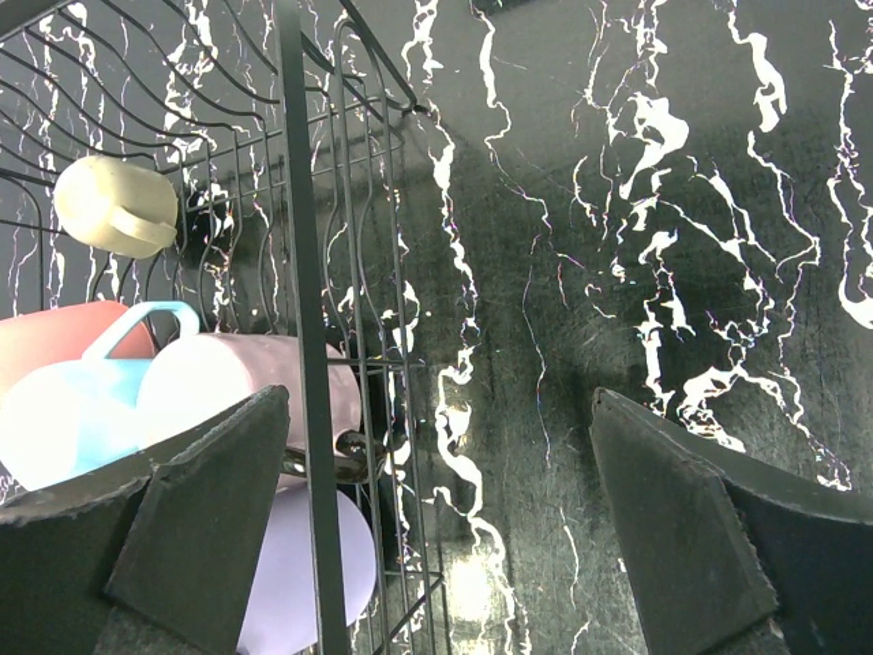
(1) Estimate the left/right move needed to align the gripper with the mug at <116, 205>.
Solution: Should be 21 cm to the left.
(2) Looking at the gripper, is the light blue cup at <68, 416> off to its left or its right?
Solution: The light blue cup at <68, 416>? left.
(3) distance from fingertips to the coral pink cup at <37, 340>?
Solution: The coral pink cup at <37, 340> is 29 cm away.
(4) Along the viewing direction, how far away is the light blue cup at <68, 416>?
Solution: Maybe 26 cm.
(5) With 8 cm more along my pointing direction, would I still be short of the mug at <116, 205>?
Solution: Yes.
